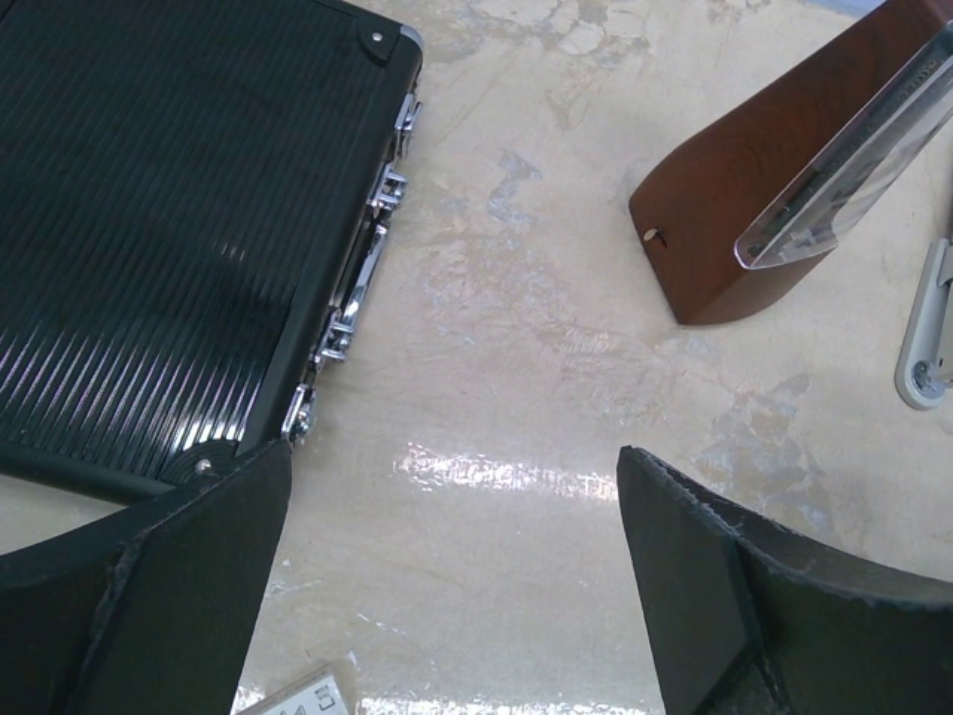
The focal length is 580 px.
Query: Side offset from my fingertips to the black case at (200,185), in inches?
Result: 5.1 in left
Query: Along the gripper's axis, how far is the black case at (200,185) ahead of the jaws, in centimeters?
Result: about 17.3 cm
